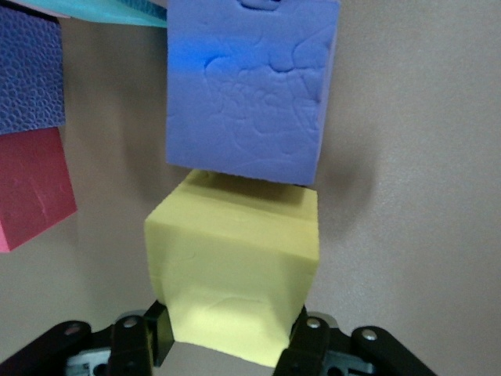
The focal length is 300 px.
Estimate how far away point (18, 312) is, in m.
0.26
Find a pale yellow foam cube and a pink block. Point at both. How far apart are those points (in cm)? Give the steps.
Pale yellow foam cube: at (232, 240), depth ≈ 9.9 cm
Pink block: at (37, 199), depth ≈ 17.7 cm
Gap across the image ≈ 12.1 cm
Depth gap = 17.7 − 9.9 = 7.8 cm
Straight-line distance = √(gap across the image² + depth gap²) = √(12.1² + 7.8²) = 14.4 cm
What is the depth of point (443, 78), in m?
0.14
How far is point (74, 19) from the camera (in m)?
0.17
